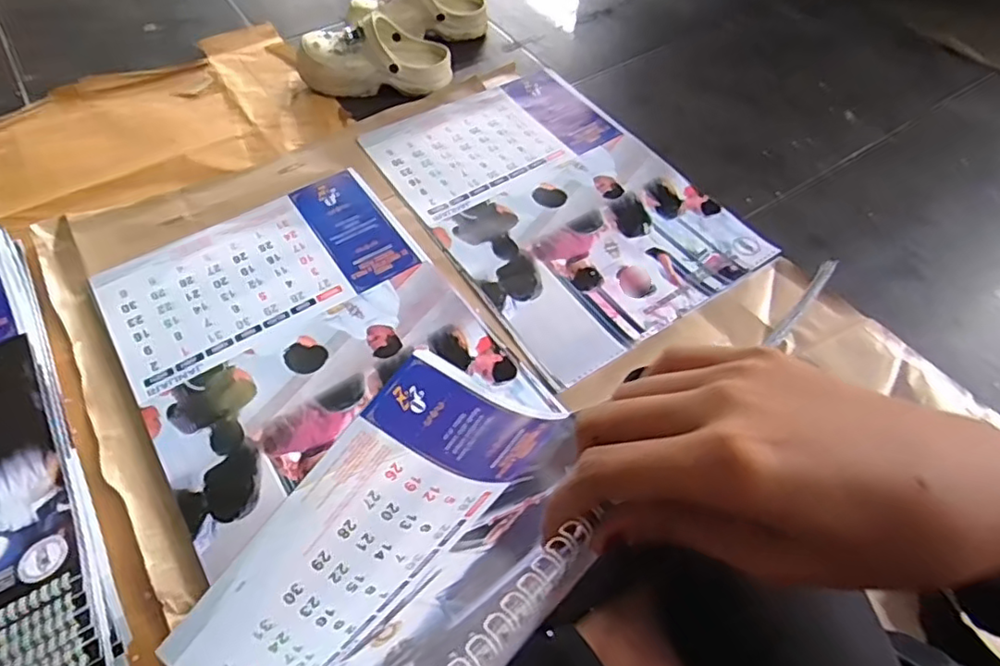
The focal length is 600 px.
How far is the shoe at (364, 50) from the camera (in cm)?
101.2
